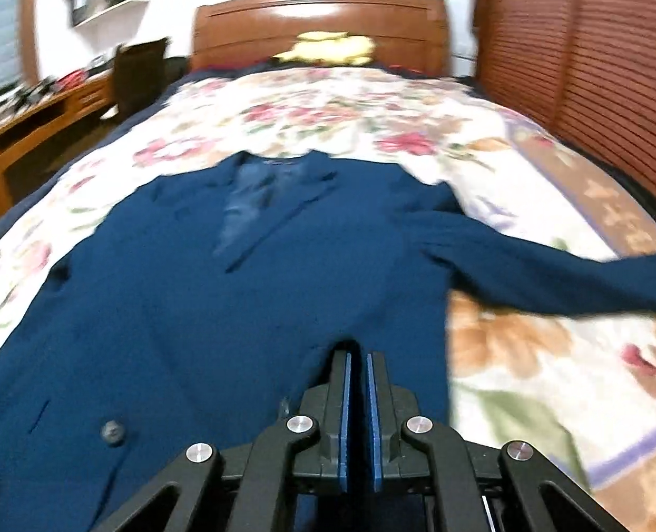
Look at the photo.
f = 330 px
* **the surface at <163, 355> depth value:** 215 mm.
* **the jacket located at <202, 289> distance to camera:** 273 mm.
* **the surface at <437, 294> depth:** 274 mm.
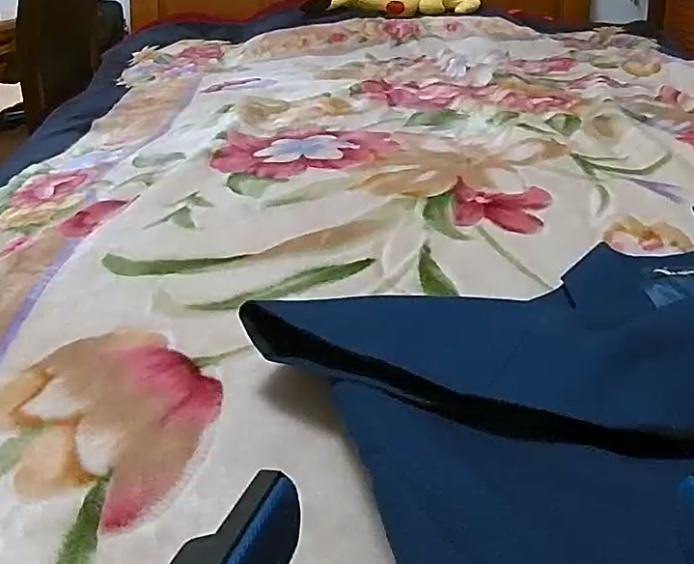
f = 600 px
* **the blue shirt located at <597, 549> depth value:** 151 mm.
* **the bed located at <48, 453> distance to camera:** 272 mm.
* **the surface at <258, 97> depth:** 921 mm.
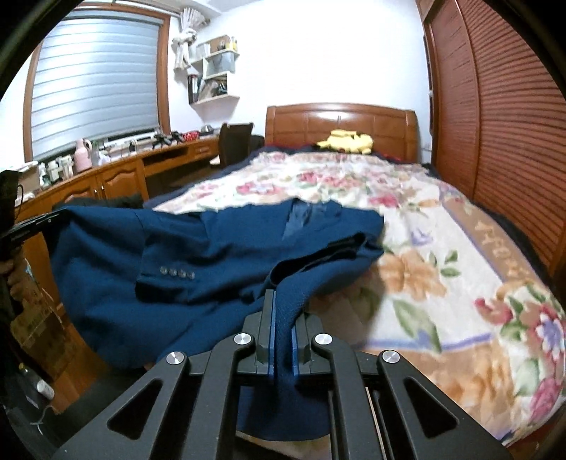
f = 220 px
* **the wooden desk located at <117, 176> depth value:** 1062 mm.
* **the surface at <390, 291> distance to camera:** 301 mm.
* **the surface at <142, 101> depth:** 1571 mm.
